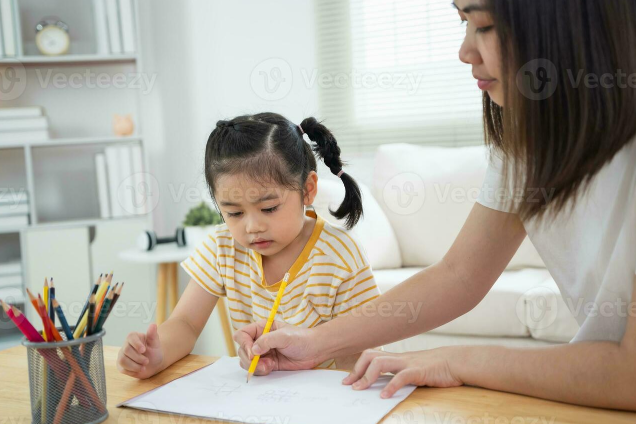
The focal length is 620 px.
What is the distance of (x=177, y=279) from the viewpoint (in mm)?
2689

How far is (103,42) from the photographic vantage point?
112 inches

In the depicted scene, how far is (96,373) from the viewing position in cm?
71

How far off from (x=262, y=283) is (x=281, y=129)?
0.98 ft

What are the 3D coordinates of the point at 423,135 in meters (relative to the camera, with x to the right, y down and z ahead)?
(0.51, -0.37, 3.01)

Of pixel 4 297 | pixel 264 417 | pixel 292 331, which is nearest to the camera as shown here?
pixel 264 417

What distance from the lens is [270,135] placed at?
45.9 inches

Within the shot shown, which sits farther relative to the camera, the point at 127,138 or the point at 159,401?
the point at 127,138

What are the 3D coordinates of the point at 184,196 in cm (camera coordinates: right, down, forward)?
(-72, -8, 331)

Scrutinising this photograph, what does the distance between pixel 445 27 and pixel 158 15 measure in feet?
4.89

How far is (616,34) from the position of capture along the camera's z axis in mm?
706

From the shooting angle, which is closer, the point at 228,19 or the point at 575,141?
the point at 575,141

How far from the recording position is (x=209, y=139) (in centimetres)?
120

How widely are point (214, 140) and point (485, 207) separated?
1.74 feet

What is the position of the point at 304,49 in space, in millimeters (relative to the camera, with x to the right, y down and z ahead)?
(-74, -849, 3230)

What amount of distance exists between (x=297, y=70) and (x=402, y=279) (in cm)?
144

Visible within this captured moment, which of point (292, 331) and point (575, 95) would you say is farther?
point (292, 331)

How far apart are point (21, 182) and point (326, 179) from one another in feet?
5.16

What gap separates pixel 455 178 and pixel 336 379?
1.81 metres

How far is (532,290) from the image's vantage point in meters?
2.02

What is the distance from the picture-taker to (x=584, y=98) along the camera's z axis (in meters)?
0.72

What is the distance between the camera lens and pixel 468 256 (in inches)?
36.4

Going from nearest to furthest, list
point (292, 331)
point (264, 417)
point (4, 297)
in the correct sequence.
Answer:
point (264, 417)
point (292, 331)
point (4, 297)
